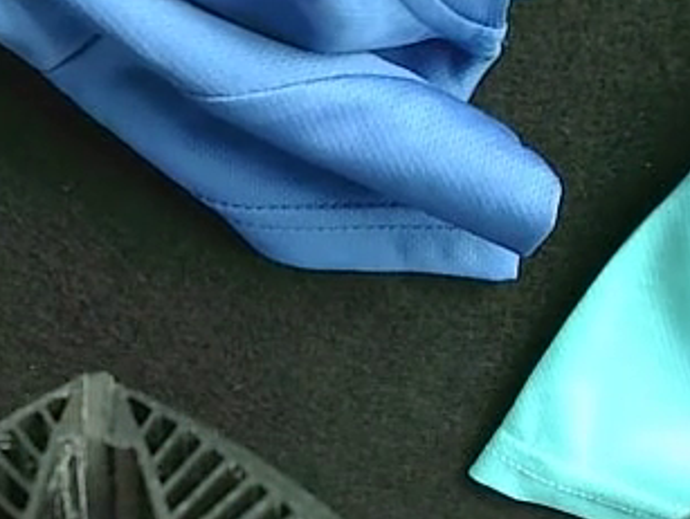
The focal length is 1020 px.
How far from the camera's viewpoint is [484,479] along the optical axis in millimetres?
307

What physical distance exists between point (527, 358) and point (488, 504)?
46mm

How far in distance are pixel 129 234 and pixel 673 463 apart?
0.571 feet

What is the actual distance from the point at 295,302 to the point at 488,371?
0.060 m

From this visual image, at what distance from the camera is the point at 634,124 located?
0.292 meters

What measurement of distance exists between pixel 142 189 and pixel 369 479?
11.0cm

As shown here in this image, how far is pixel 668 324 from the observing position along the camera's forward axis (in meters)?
0.308

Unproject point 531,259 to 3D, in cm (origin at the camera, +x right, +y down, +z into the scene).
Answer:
(5.1, 0.0, 29.5)

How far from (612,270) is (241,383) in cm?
10.9

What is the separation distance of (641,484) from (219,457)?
23.1 centimetres

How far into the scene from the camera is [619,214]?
29.8cm

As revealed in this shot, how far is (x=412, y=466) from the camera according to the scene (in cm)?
30.4

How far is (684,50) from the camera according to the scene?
0.288 m

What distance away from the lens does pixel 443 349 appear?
0.974 ft

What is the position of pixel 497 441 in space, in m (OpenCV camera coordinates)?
(0.044, 0.053, 0.305)

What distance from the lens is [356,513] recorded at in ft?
1.003

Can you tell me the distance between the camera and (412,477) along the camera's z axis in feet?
1.001

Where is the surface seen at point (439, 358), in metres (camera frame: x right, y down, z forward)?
(0.027, 0.028, 0.297)
